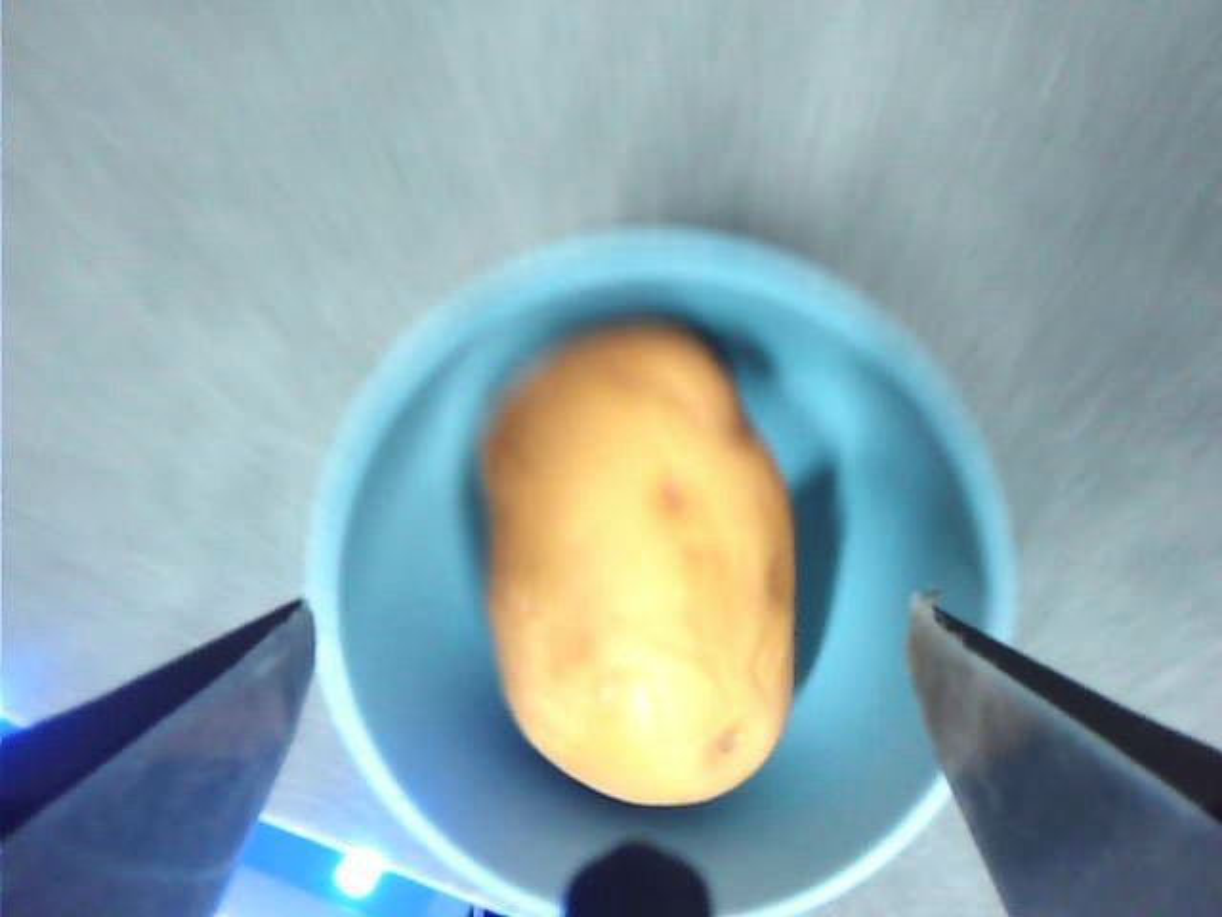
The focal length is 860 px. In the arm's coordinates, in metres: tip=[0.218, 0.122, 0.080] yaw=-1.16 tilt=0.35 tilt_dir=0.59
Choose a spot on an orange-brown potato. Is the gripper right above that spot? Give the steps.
Orange-brown potato: pixel (642, 556)
Where the gripper would land: (629, 608)
Error right in the picture ≈ 0.002 m
Error up in the picture ≈ 0.008 m
Picture right, in the arm's axes = (cos(yaw), sin(yaw)) = (cos(-1.16), sin(-1.16)) = (0.399, -0.917)
Picture up, in the arm's axes = (-sin(yaw), cos(yaw)) = (0.917, 0.399)
Move = error right * picture right + error up * picture up = 0.002 * (0.399, -0.917) + 0.008 * (0.917, 0.399) = (0.008, 0.001) m
Goal = tip + move = (0.218, 0.122) + (0.008, 0.001) = (0.226, 0.123) m
Distance to move = sqrt(0.008^2 + 0.001^2) = 0.008 m
Lined up (within 0.02 m)? 0.008 < 0.02, so yes
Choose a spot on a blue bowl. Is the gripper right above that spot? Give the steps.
Blue bowl: pixel (392, 497)
Where the gripper would land: (629, 608)
Error right in the picture ≈ -0.049 m
Error up in the picture ≈ 0.015 m
Picture right, in the arm's axes = (cos(yaw), sin(yaw)) = (cos(-1.16), sin(-1.16)) = (0.399, -0.917)
Picture up, in the arm's axes = (-sin(yaw), cos(yaw)) = (0.917, 0.399)
Move = error right * picture right + error up * picture up = -0.049 * (0.399, -0.917) + 0.015 * (0.917, 0.399) = (-0.006, 0.051) m
Goal = tip + move = (0.218, 0.122) + (-0.006, 0.051) = (0.212, 0.173) m
Distance to move = sqrt((-0.006)^2 + 0.051^2) = 0.051 m
Lined up (within 0.02 m)? 0.051 >= 0.02, so no
